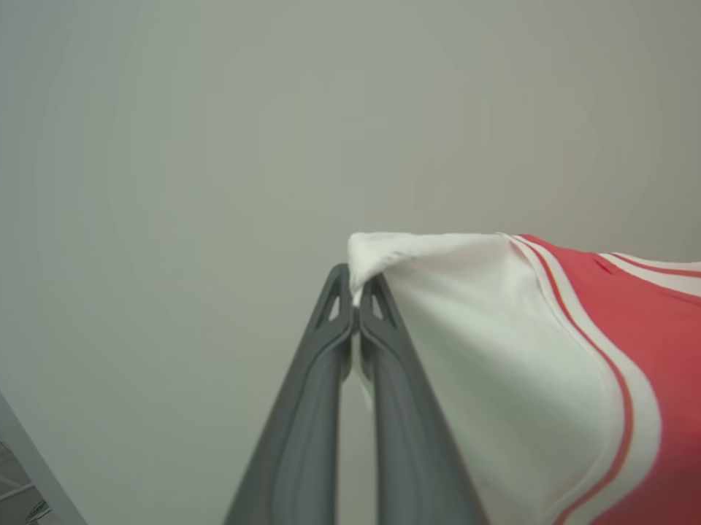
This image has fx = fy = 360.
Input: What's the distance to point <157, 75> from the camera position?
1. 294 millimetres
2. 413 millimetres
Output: 1
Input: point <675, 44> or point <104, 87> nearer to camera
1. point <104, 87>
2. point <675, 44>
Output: 1
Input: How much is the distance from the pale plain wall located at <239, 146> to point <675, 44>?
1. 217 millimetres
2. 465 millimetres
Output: 2
